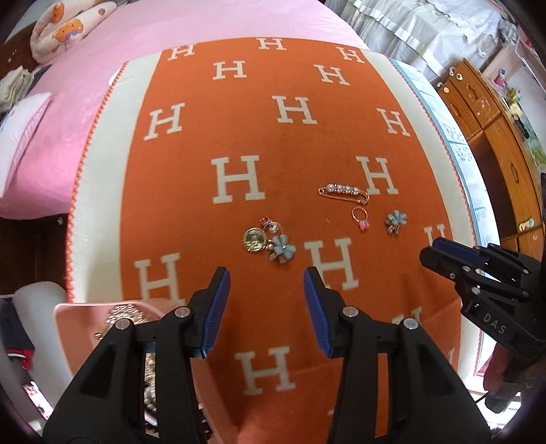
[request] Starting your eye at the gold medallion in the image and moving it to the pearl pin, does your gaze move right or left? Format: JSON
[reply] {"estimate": "right"}
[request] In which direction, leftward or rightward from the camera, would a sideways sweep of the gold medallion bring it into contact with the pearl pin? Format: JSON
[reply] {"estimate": "rightward"}
